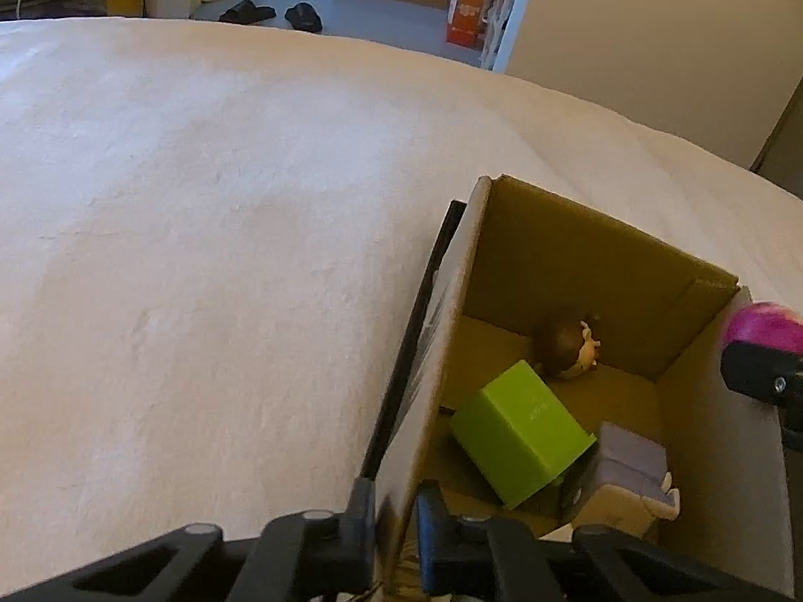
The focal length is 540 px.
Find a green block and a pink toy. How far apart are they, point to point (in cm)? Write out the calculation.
Green block: pixel (520, 435), depth ≈ 20.7 cm
Pink toy: pixel (770, 332), depth ≈ 15.8 cm
Difference across the image ≈ 9.4 cm
Depth difference = 20.7 - 15.8 = 4.9 cm
Straight-line distance = √(difference across the image² + depth difference²) = √(9.4² + 4.9²) = 10.6 cm
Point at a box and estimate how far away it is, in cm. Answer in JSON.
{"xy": [606, 287], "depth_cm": 26.1}
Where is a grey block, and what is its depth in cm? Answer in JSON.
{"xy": [634, 459], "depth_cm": 21.3}
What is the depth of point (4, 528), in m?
0.186
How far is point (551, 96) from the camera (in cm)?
58.0
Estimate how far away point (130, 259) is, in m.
0.296
